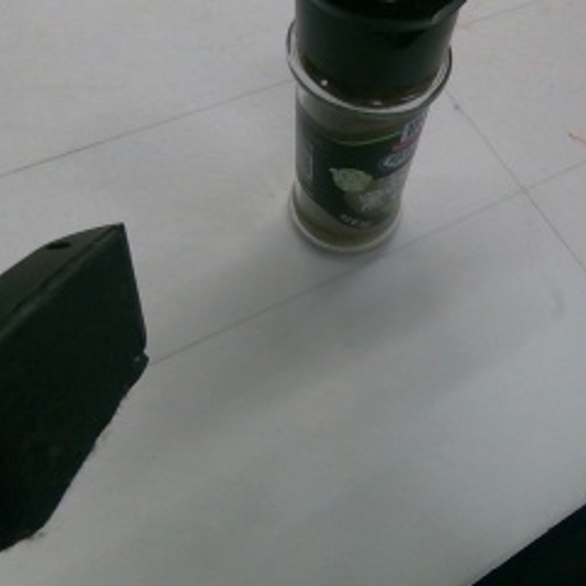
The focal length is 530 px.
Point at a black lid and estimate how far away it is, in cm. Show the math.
Pixel: (372, 42)
Edge pixels: (301, 48), (448, 48)
Size in the image = 448 − 301 = 147 px
Real size ≈ 3.4 cm
Distance from the camera = focal length × real size / size in the image = 530 × 3.4 / 147 = 12.3 cm
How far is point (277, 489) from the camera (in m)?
0.160
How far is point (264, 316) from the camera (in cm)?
18.3
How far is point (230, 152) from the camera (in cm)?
20.9
